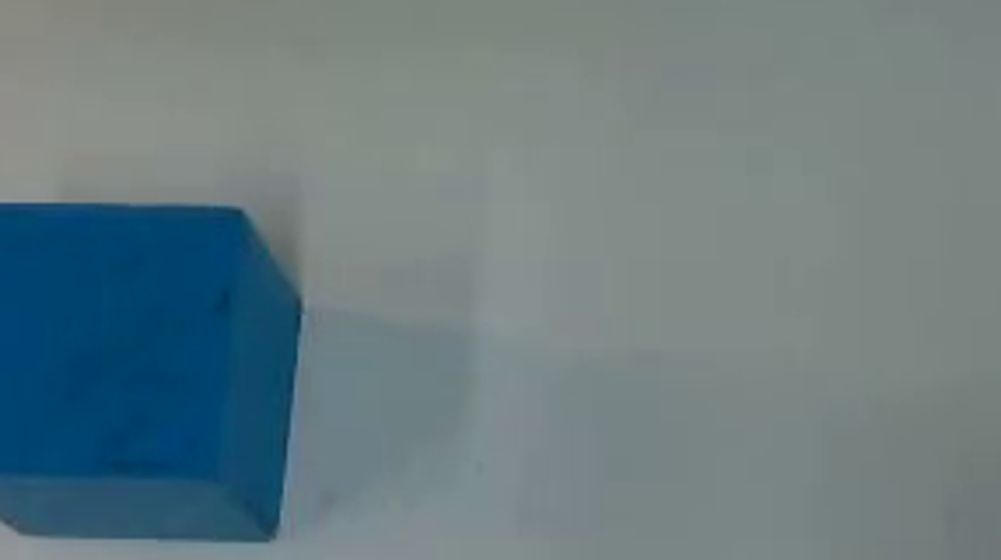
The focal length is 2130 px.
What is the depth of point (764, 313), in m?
0.414
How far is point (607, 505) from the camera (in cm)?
40.2
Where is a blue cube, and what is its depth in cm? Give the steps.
Pixel: (120, 348)
Edges: (111, 537), (119, 209)
Span in the image = √((119 − 111)² + (537 − 209)²) = 328 px
Physical span ≈ 6.2 cm
Distance = focal length × physical span ÷ span in the image = 2130 × 6.2 ÷ 328 = 40.3 cm
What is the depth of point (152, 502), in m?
0.373
